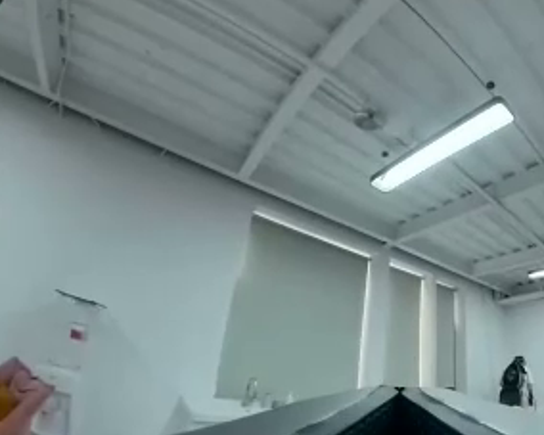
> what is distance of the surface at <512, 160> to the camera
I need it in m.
1.806 metres
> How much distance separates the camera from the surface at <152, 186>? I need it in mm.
2751 millimetres
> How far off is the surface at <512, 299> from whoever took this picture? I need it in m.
3.569 metres
